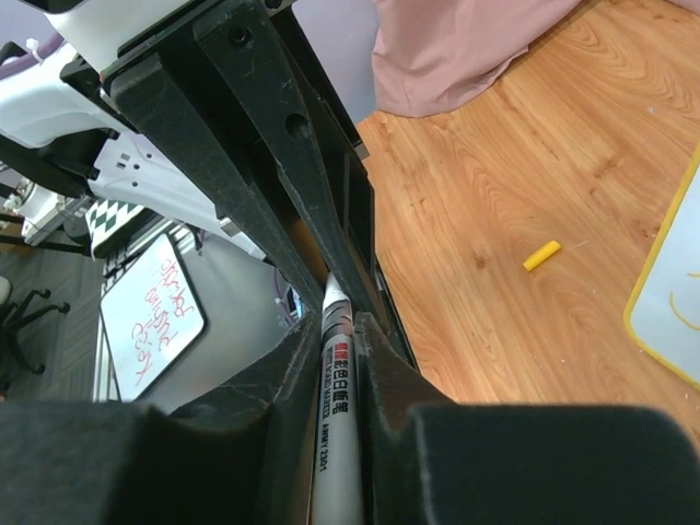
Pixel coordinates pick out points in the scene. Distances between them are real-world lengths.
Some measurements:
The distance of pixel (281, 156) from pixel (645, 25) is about 59.0 cm.
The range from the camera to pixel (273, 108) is 15.9 cm.
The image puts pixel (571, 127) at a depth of 54.7 cm.
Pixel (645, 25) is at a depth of 54.6 cm.
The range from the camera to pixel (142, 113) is 15.5 cm.
